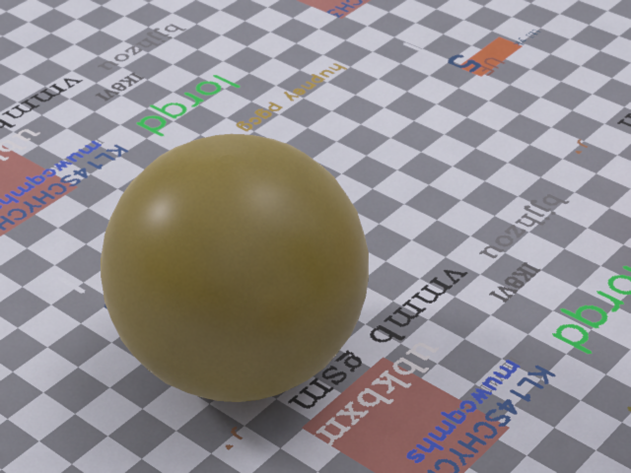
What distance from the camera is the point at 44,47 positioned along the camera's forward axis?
55.9cm

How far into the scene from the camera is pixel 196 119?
1.705 feet

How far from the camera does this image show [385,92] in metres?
0.53

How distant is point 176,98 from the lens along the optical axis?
531 mm

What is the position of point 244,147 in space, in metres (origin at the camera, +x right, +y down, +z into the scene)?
(-0.019, -0.023, 0.383)

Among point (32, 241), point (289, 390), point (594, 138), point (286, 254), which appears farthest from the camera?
point (594, 138)

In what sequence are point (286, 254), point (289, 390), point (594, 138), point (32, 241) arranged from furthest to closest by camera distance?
1. point (594, 138)
2. point (32, 241)
3. point (289, 390)
4. point (286, 254)

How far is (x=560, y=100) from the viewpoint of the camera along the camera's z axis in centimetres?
52.4

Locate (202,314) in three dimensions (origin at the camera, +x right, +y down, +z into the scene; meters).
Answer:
(-0.028, 0.019, 0.366)

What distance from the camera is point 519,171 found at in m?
0.49

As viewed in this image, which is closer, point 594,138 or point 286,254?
point 286,254

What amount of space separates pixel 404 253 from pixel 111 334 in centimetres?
9.4

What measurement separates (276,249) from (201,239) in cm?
1.9

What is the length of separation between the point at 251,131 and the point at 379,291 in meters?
0.10

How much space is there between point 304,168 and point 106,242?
5.6 centimetres

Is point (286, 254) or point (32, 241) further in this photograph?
point (32, 241)

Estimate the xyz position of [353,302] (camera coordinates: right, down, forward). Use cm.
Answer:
(1.0, 1.7, 38.5)

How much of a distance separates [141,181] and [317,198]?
4.7cm

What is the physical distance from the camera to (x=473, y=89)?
0.53 metres

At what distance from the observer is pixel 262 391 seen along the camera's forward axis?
38.6 centimetres

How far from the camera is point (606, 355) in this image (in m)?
0.42

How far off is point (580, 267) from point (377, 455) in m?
0.10
